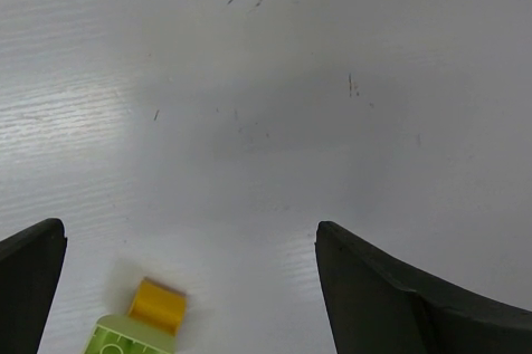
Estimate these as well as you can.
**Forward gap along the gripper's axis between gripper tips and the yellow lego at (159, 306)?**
2.9 centimetres

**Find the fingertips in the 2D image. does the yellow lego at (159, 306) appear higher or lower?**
lower

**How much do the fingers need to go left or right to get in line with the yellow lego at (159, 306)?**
2.3 centimetres left

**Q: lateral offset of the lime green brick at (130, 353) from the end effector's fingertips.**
3.7 centimetres left

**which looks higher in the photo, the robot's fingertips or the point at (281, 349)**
the robot's fingertips

